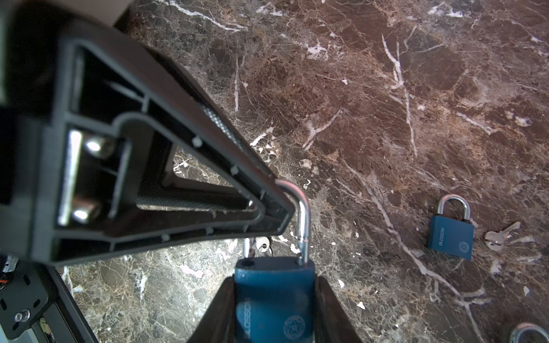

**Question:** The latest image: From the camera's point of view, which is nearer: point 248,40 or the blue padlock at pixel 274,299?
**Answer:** the blue padlock at pixel 274,299

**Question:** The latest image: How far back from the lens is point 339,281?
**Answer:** roughly 21.9cm

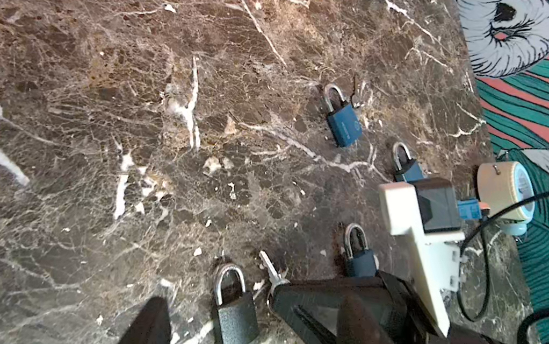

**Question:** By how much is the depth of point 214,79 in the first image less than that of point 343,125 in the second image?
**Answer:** 8.7cm

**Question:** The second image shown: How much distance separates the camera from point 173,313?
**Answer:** roughly 25.0cm

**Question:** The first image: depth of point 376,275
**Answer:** roughly 21.5cm

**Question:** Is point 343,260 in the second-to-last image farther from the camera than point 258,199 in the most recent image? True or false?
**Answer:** false

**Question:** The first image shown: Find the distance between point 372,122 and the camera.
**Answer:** roughly 25.0cm

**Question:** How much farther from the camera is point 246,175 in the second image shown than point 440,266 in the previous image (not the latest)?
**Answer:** 9.4cm

